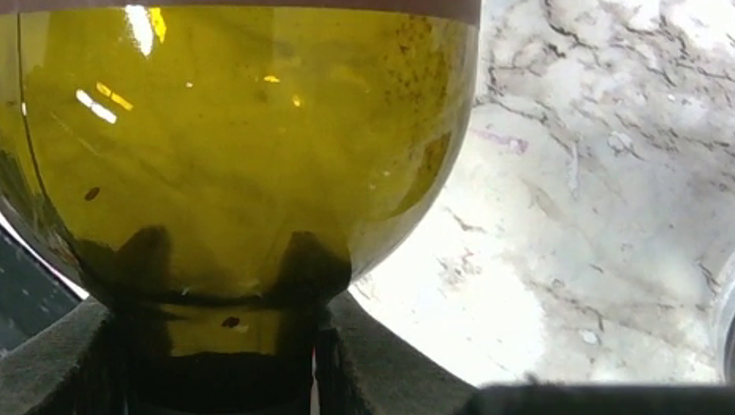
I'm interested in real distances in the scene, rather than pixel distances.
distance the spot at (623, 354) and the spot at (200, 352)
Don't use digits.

twenty-two centimetres

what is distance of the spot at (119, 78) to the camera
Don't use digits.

seven centimetres

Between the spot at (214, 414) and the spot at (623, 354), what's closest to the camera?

the spot at (214, 414)

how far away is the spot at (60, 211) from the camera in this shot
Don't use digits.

eight centimetres

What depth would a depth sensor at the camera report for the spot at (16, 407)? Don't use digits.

seven centimetres

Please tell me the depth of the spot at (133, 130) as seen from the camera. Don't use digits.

seven centimetres

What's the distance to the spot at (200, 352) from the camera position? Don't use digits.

nine centimetres

